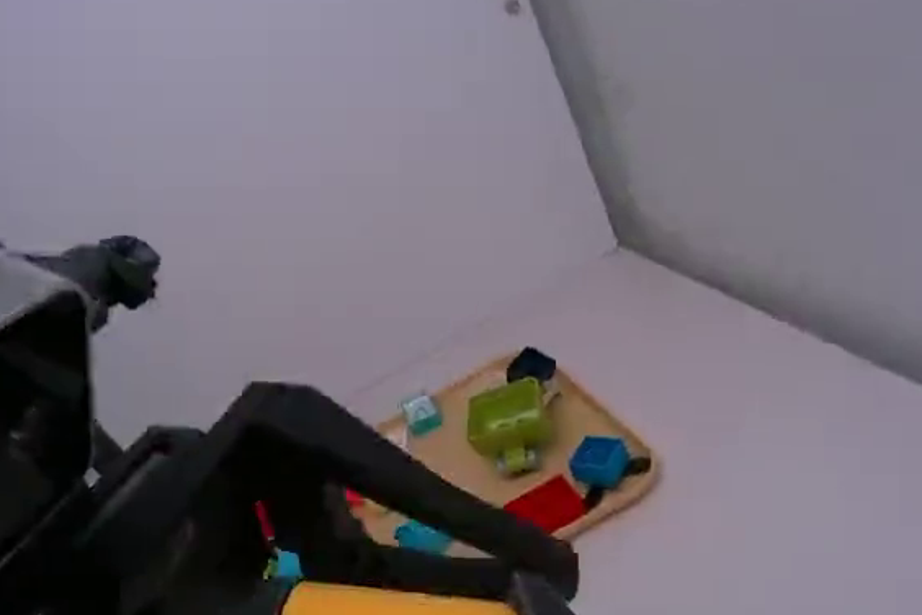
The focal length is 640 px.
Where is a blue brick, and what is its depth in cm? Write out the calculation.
Location: (600, 458)
Edges: (572, 455), (625, 466)
Span in pixels = sqrt((625 - 572)**2 + (466 - 455)**2) = 54 px
Physical span ~ 3.8 cm
Depth = focal length * physical span / span in pixels = 640 * 3.8 / 54 = 45.0 cm
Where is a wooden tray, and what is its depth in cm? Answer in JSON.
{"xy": [579, 414], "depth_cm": 55.8}
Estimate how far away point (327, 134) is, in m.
0.692
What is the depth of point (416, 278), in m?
0.773
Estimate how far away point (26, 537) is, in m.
0.111
